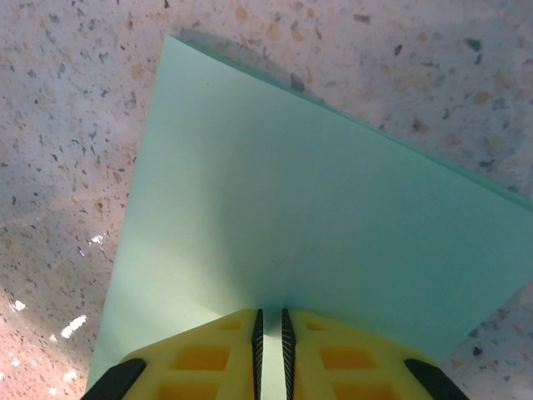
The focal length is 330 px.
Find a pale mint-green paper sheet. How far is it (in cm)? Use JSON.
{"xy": [272, 202], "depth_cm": 8.3}
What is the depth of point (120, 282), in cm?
11.7
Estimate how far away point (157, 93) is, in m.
0.087
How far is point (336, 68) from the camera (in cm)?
6.8
